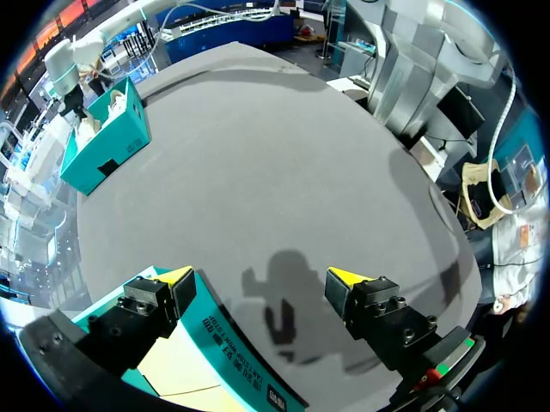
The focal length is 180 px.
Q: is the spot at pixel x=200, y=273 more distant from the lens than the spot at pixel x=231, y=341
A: Yes.
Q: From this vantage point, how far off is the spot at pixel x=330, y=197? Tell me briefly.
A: Around 13.8 inches.
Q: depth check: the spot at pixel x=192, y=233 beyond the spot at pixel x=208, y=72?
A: No.
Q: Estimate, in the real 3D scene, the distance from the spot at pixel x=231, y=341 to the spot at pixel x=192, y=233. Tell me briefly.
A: Somewhere around 8.3 inches.
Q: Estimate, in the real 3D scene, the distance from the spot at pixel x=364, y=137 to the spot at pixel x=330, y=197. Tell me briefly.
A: Roughly 8.6 inches.
